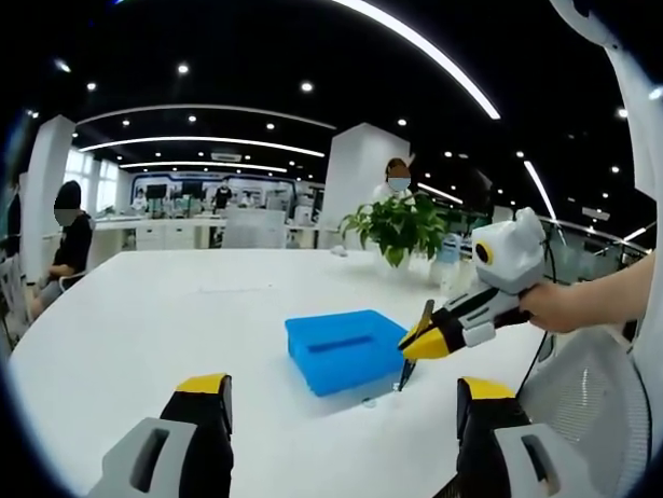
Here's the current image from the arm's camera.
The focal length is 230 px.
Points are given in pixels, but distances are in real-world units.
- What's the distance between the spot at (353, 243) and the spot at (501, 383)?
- 2.26 meters
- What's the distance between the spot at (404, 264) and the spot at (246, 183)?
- 4.66 meters
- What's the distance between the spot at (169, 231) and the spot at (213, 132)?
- 2.71 meters
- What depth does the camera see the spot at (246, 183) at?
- 4.66 meters
